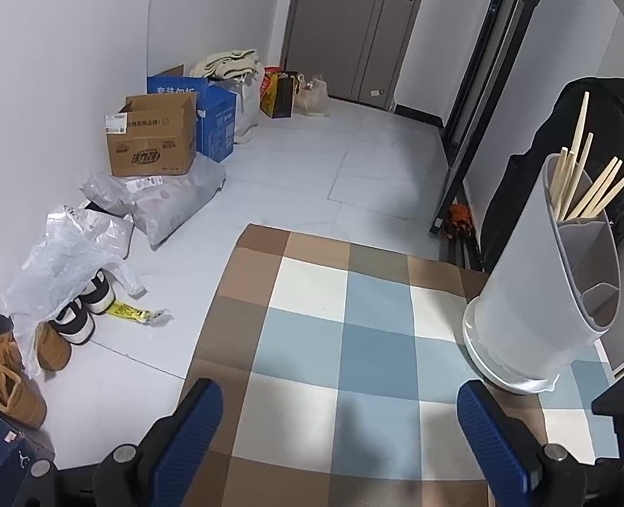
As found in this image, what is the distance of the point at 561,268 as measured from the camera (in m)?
0.159

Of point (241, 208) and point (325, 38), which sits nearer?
point (241, 208)

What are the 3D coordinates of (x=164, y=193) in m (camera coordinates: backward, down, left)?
(-0.881, -0.183, 0.423)

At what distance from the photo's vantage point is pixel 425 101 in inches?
83.92

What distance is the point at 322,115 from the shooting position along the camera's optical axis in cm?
186.9

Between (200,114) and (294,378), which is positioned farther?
(200,114)

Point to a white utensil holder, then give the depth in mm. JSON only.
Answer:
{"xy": [550, 296], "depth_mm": 171}

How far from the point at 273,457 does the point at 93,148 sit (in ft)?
3.416

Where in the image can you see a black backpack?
[604, 157]

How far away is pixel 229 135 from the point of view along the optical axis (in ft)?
4.163

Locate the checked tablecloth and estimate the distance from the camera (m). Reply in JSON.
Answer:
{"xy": [371, 357], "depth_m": 0.242}

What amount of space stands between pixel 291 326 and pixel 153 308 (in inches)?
23.96

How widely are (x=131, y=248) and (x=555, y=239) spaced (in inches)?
38.21

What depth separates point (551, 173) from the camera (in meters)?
0.180

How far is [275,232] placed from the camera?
0.336 metres

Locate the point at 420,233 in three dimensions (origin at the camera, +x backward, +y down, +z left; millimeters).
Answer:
(-1123, -76, -376)

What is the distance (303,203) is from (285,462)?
1.012m

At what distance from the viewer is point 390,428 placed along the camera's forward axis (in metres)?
0.198

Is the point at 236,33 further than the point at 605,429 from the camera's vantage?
Yes

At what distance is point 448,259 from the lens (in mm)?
1011
